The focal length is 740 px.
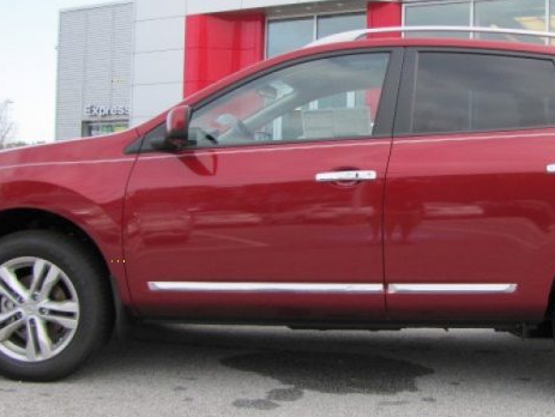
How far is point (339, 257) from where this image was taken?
3.64 meters

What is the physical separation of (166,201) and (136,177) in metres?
0.21

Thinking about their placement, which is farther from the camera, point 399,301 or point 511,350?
point 511,350

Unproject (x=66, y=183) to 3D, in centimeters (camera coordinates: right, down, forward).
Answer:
(-108, -13, 395)

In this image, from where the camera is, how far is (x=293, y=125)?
389 centimetres

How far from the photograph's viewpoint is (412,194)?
356 cm

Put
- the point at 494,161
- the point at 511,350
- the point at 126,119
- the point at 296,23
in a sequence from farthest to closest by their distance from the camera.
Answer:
the point at 126,119 → the point at 296,23 → the point at 511,350 → the point at 494,161

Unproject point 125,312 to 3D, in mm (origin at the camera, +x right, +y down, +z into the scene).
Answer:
(-790, 542, 3994)

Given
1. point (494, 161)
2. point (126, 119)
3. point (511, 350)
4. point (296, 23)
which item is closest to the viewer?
point (494, 161)

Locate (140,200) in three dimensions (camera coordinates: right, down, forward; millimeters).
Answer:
(-691, -41, 3873)

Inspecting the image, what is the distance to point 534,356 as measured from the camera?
4.53 m

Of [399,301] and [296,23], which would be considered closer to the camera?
[399,301]

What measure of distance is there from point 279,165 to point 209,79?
1499 centimetres

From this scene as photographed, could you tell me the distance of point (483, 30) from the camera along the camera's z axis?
3906 mm

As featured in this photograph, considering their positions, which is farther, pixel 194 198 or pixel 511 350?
pixel 511 350

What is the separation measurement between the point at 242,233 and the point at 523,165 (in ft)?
4.65

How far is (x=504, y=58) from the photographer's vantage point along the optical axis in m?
3.79

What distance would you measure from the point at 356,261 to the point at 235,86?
1158 mm

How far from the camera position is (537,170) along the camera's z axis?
11.4ft

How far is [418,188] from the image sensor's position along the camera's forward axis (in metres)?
3.56

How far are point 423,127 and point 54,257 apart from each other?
6.58 ft

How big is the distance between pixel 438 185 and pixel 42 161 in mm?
2079

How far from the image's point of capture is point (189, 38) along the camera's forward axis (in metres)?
18.6
